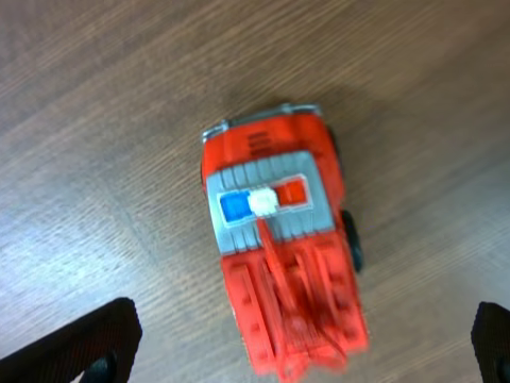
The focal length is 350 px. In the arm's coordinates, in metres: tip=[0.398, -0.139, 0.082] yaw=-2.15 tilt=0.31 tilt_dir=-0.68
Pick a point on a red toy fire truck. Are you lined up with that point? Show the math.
Red toy fire truck: at (285, 233)
Going straight down, the gripper lands at: (302, 281)
Gap right in the picture ≈ -0.007 m
Gap up in the picture ≈ 0.017 m
Picture right, in the arm's axes = (cos(yaw), sin(yaw)) = (cos(-2.15), sin(-2.15)) = (-0.547, -0.837)
Picture up, in the arm's axes = (-sin(yaw), cos(yaw)) = (0.837, -0.547)
Move = gap right × picture right + gap up × picture up = -0.007 × (-0.547, -0.837) + 0.017 × (0.837, -0.547) = (0.018, -0.003) m
New position = tip + move = (0.398, -0.139) + (0.018, -0.003) = (0.416, -0.142) m
Length of the move = √(0.018² + (-0.003)²) = 0.018 m
Lined up (within 0.02 m)? 0.018 < 0.02, so yes
